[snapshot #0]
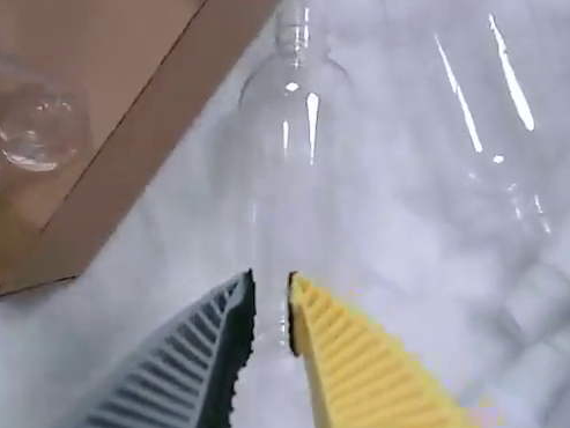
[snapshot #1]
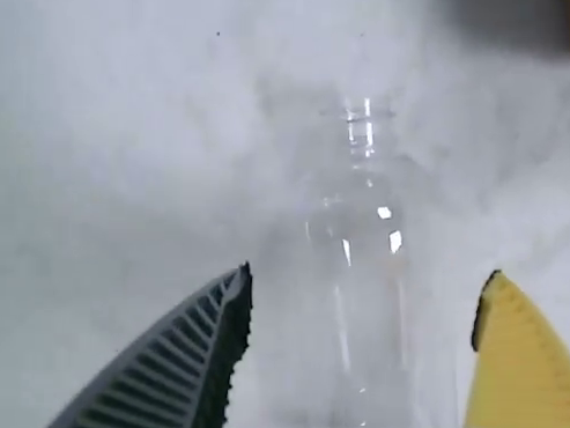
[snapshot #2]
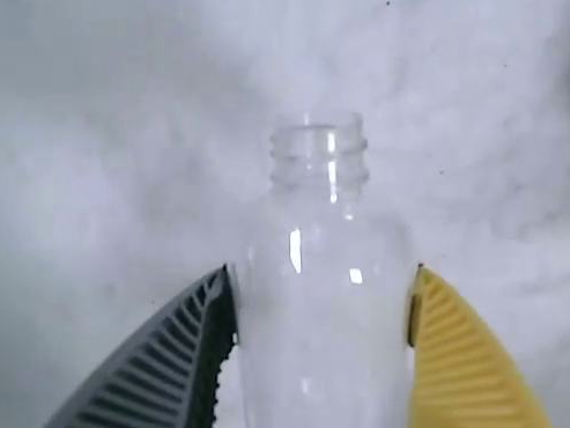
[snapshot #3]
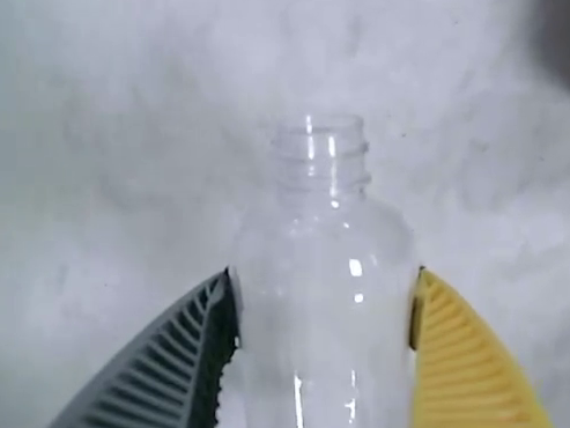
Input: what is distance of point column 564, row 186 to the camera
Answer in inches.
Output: 6.9 in
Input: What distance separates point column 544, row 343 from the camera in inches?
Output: 7.1 in
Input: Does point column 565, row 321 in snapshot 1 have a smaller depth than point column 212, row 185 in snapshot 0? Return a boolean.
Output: true
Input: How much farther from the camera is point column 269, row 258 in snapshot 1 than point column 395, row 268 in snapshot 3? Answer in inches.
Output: 2.0 in
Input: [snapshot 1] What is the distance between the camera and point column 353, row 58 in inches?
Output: 6.1 in
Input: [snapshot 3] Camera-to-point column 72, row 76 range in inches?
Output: 6.9 in
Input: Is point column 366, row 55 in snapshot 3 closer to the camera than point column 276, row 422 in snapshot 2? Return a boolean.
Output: false
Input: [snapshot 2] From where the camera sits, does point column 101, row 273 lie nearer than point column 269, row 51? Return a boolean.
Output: false
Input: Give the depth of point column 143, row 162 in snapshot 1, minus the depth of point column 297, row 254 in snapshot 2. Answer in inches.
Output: 2.0 in
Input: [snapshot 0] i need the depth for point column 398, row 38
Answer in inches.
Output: 7.8 in
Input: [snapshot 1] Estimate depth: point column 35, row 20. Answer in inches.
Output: 6.5 in
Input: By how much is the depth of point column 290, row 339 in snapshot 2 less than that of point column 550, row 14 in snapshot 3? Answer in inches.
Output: 1.8 in
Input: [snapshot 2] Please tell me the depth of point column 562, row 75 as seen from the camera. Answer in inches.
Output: 6.5 in
